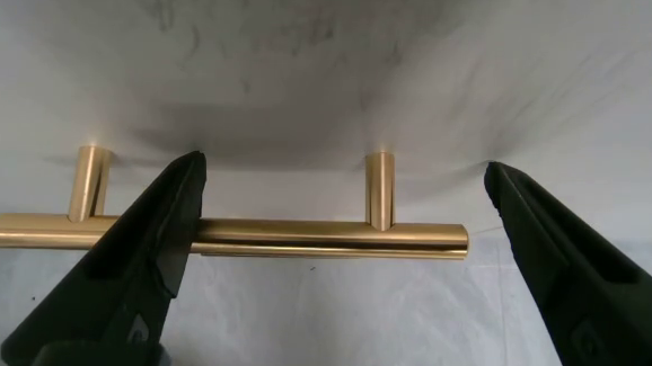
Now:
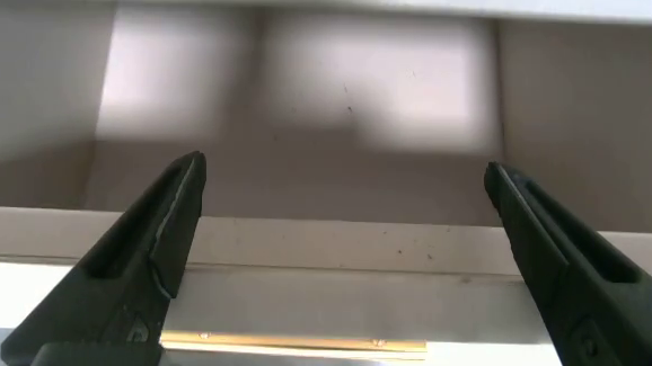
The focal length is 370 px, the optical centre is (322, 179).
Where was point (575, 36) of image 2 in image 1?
out of view
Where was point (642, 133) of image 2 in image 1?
out of view
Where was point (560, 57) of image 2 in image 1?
out of view
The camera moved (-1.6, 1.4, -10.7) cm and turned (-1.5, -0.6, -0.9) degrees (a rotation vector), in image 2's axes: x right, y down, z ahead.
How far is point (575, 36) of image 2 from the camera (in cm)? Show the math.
Match in image 1: out of view, so can't triangulate
Estimated depth ~ 19.4 cm
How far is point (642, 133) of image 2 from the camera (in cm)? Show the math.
Match in image 1: out of view, so can't triangulate
Estimated depth ~ 15.3 cm
